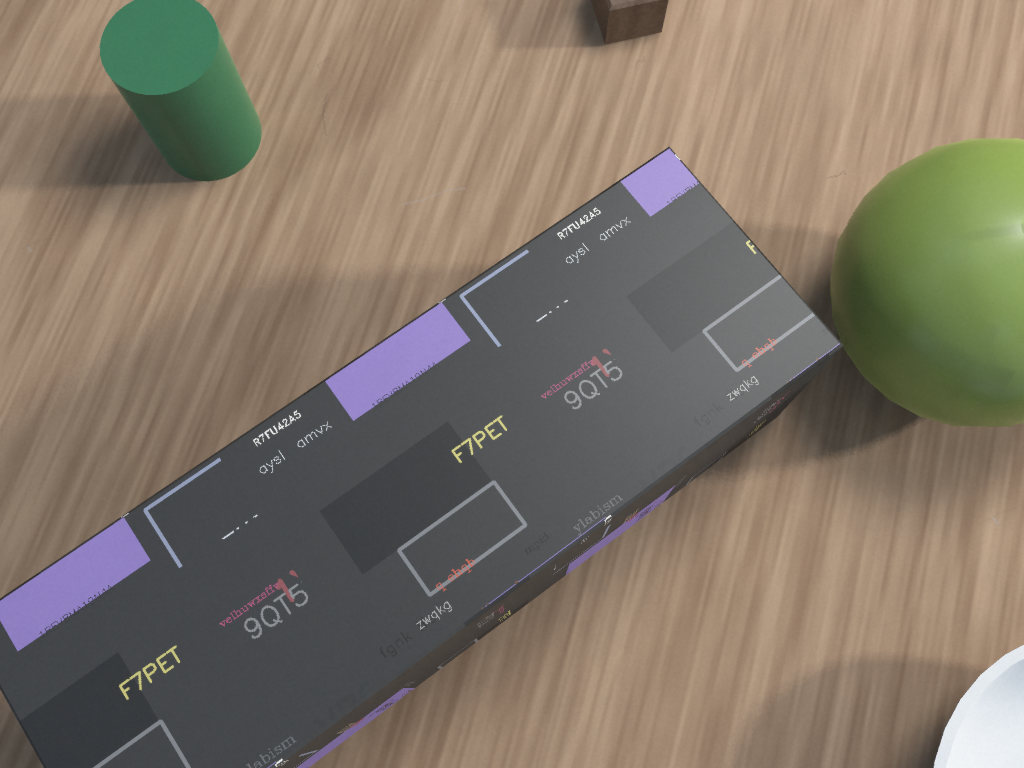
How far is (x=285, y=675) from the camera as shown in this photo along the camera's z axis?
228 mm

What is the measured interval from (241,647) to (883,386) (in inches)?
7.27

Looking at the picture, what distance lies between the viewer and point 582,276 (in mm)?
256

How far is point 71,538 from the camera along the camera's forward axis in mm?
308

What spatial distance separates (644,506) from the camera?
27.4cm

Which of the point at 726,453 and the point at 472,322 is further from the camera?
the point at 726,453

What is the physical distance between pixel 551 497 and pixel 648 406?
32mm

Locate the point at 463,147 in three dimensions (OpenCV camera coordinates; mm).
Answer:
(-16, -80, 346)

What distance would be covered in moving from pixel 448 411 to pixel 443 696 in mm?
97

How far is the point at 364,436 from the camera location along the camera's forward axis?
244mm

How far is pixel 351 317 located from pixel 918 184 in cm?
17.2

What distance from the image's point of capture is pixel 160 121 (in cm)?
30.7

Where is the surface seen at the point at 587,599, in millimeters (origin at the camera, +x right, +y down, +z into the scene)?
(22, 64, 302)

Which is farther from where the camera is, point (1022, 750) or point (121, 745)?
point (1022, 750)

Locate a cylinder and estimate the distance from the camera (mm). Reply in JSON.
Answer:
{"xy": [182, 86], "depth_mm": 294}

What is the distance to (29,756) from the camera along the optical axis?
0.953 feet

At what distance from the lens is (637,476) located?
0.241 metres

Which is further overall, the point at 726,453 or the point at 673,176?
the point at 726,453
